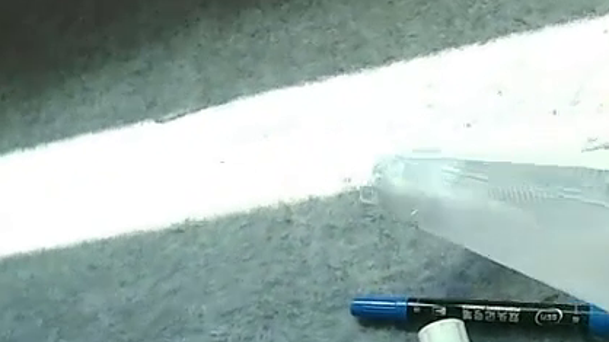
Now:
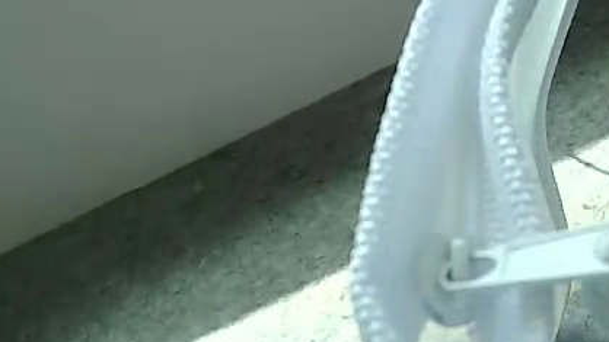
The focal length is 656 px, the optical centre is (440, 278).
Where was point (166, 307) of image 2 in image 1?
[240, 48]
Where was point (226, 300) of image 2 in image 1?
[305, 57]
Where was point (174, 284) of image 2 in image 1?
[250, 24]
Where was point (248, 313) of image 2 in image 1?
[327, 77]
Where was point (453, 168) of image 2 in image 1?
out of view
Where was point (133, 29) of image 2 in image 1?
out of view
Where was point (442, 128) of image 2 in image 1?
out of view
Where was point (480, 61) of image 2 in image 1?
out of view
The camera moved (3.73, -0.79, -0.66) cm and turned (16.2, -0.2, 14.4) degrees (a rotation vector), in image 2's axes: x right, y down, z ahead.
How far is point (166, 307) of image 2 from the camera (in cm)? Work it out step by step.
Match in image 1: (240, 48)
Lens distortion: small
Without the rotation = (240, 48) rotated by (-16.2, 0.2, -14.4) degrees = (225, 293)
Disparity in x = 225 - 166 = 59 px
Pixels from centre = 225 - 440 = -215 px
Depth = (focal length * move right - pixels from centre * move ahead) / disparity = (656 * 3.73 - (-215) * (-0.66)) / 59 = (2446.88 - 141.9) / 59 = 2304.98 / 59 = 39.1 cm
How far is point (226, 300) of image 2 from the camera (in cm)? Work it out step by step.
Match in image 1: (305, 57)
Lens distortion: small
Without the rotation = (305, 57) rotated by (-16.2, 0.2, -14.4) degrees = (288, 286)
Disparity in x = 288 - 226 = 62 px
Pixels from centre = 288 - 440 = -152 px
Depth = (focal length * move right - pixels from centre * move ahead) / disparity = (656 * 3.73 - (-152) * (-0.66)) / 62 = (2446.88 - 100.32) / 62 = 2346.56 / 62 = 37.8 cm
